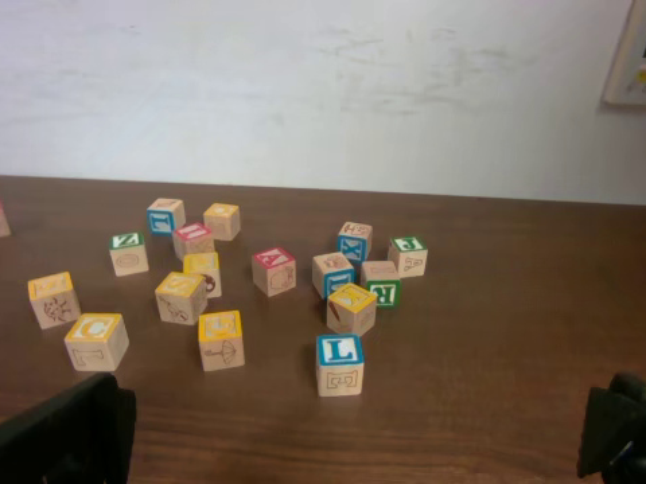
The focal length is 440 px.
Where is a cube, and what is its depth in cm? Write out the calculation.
Pixel: (338, 347)
Opposite edges: (340, 335), (340, 395)
Size in pixels = 395 − 335 = 60 px
True size ≈ 4.2 cm
Depth = focal length × true size / size in pixels = 440 × 4.2 / 60 = 30.8 cm
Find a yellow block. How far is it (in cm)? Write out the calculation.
Pixel: (220, 327)
Opposite edges: (198, 328), (240, 324)
Size in pixels = √((240 − 198)² + (328 − 324)²) = 42 px
True size ≈ 3.0 cm
Depth = focal length × true size / size in pixels = 440 × 3.0 / 42 = 31.4 cm
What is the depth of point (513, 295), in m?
0.429
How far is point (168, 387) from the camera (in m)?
0.312
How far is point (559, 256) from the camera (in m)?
0.500
